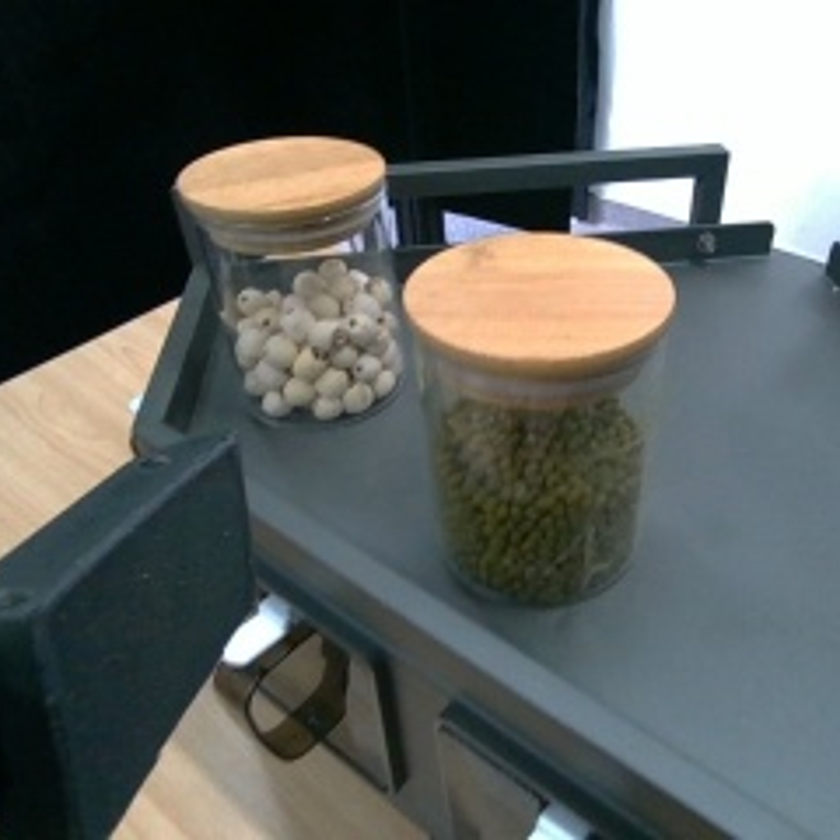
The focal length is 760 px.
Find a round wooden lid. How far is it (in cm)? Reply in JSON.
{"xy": [533, 306], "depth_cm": 18.1}
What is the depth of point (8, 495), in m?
0.43
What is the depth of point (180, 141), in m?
1.26
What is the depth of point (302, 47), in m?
1.37
